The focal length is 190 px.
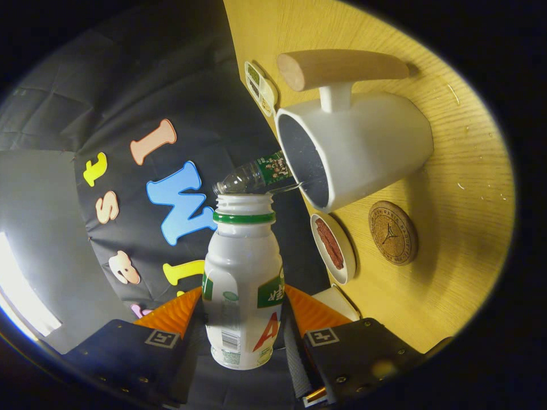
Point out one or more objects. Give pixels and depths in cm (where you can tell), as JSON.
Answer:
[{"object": "wooden table", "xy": [457, 273]}, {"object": "clear plastic bottle", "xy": [254, 175]}, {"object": "small white dish", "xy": [333, 249]}, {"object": "white cup", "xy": [354, 151], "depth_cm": 8.6}]

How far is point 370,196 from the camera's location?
8.35 inches

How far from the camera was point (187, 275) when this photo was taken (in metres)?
0.730

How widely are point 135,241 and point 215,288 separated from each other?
0.896m

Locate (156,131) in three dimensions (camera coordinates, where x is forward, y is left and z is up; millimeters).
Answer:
(695, 537, 415)

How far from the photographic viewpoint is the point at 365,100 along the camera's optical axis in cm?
8.5

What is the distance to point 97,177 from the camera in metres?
0.680

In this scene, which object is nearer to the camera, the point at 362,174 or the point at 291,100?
the point at 362,174

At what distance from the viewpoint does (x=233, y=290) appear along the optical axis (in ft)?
0.297

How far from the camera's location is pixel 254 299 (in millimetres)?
93

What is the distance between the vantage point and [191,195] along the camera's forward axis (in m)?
0.726

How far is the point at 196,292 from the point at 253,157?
68.7 centimetres

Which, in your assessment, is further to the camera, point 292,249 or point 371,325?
point 292,249

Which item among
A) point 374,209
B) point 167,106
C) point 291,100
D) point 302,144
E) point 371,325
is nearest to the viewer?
point 371,325

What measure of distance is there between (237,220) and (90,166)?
1.202m

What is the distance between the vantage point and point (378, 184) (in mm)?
99

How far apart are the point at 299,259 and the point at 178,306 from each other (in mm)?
707

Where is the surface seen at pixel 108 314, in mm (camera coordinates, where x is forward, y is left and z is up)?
(711, 1174, -936)
